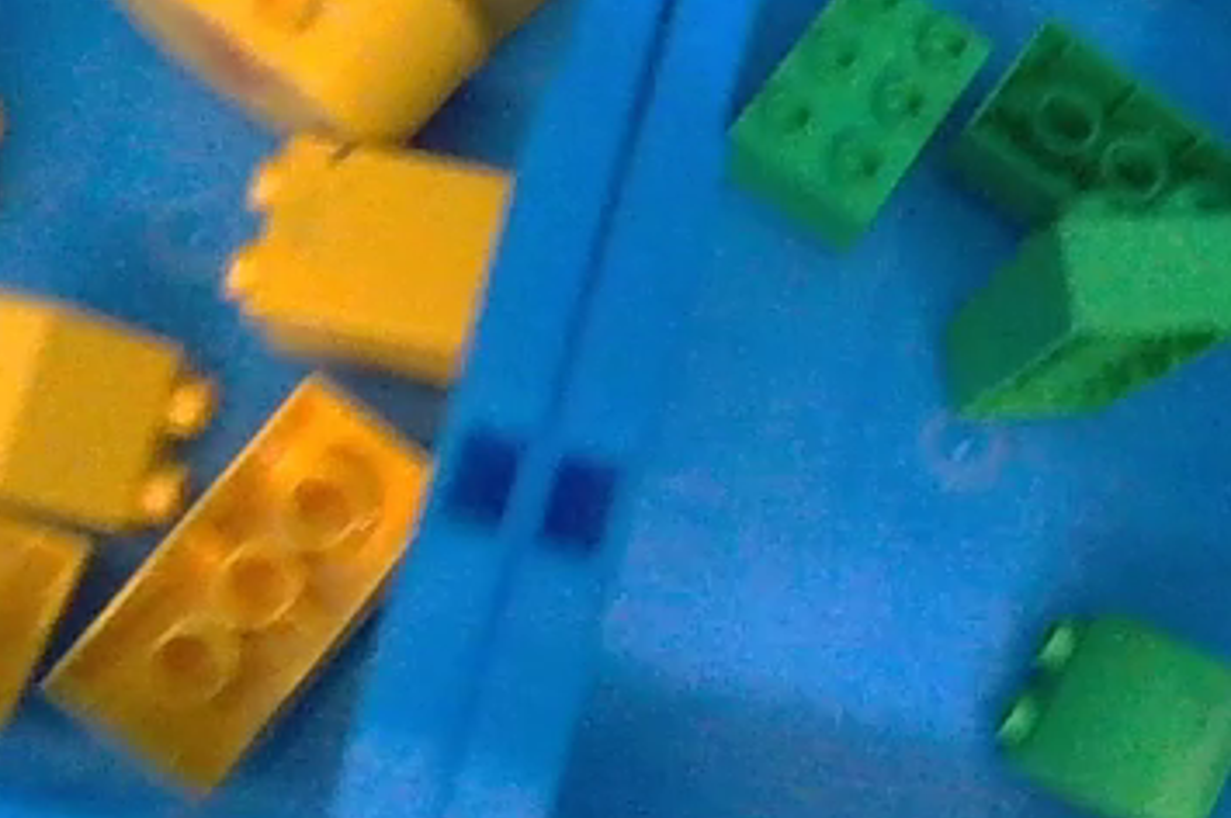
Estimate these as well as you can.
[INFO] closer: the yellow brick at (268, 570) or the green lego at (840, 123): yellow brick
